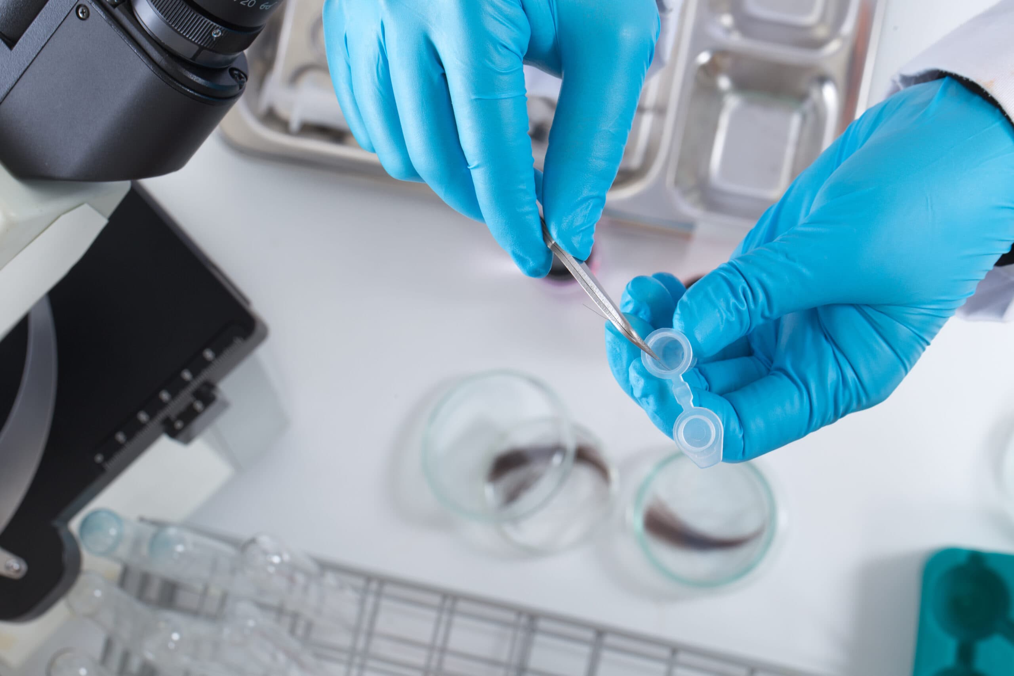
[INFO] the metal tweezers at (596,293) distance to camera: 12 inches
[INFO] point (39,82) vs point (645,318) nearer camera: Point (39,82)
[INFO] depth reading for point (1007,89): 12 inches
[INFO] farther one between the clear plastic vial at (692,417) and point (115,296): Point (115,296)
